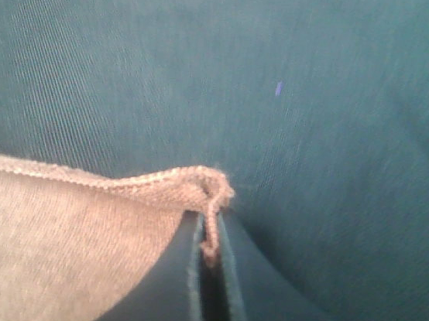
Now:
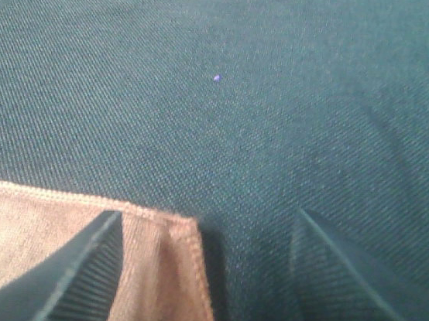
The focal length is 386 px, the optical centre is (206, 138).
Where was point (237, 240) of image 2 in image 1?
[291, 235]
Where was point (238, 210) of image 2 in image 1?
[293, 209]
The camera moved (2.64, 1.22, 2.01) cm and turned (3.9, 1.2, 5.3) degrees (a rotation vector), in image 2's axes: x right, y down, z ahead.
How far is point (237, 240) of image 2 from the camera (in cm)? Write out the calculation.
In image 1: (291, 235)
Lens distortion: small
With the camera's turn undone = (291, 235) rotated by (-3.9, -1.2, -5.3) degrees = (294, 255)
Disparity in x = 294 − 237 = 57 px
Pixels from centre = 294 − 206 = 88 px
Depth = (focal length × move right − pixels from centre × move ahead) ÷ disparity = (386 × 2.64 − 88 × 2.01) ÷ 57 = (1019.04 − 176.88) ÷ 57 = 842.16 ÷ 57 = 14.8 cm
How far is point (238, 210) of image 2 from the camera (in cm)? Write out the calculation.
In image 1: (293, 209)
Lens distortion: small
With the camera's turn undone = (293, 209) rotated by (-3.9, -1.2, -5.3) degrees = (293, 228)
Disparity in x = 293 − 238 = 55 px
Pixels from centre = 293 − 206 = 87 px
Depth = (focal length × move right − pixels from centre × move ahead) ÷ disparity = (386 × 2.64 − 87 × 2.01) ÷ 55 = (1019.04 − 174.87) ÷ 55 = 844.17 ÷ 55 = 15.3 cm
